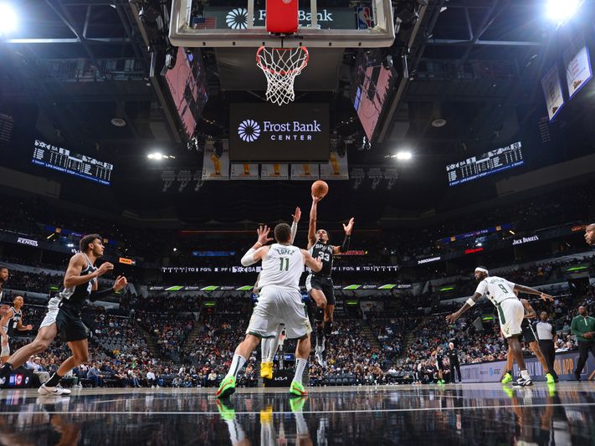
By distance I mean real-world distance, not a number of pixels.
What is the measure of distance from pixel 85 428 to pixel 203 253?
34.9 m

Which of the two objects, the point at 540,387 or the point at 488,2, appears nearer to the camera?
the point at 540,387

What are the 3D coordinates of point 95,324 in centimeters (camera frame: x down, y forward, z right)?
(616, 2588, -1228)

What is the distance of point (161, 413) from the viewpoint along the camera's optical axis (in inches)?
129

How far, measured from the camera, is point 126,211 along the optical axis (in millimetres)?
35460

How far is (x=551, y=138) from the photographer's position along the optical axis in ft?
79.3

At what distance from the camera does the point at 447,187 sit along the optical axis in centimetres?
3076

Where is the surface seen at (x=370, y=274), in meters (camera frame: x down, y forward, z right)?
(4.45, 37.22, 6.35)

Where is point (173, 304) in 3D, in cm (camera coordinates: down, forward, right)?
(641, 3364, -979)

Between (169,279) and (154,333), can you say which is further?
(169,279)

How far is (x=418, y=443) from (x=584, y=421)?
3.65 feet

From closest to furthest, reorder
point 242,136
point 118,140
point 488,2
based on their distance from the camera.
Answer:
point 488,2, point 242,136, point 118,140

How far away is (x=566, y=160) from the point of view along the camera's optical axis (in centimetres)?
2795

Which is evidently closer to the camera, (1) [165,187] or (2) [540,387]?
(2) [540,387]

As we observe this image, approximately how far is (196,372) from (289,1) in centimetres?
2013

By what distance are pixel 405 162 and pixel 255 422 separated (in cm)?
2490

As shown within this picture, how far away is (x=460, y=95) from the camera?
15.6 m

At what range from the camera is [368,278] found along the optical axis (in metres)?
37.4

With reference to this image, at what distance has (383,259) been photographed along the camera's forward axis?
37226 mm

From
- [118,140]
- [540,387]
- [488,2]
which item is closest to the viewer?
[540,387]

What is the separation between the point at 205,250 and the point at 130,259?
6.11 m

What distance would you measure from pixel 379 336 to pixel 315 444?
30.0 metres

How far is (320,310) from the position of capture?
371 inches
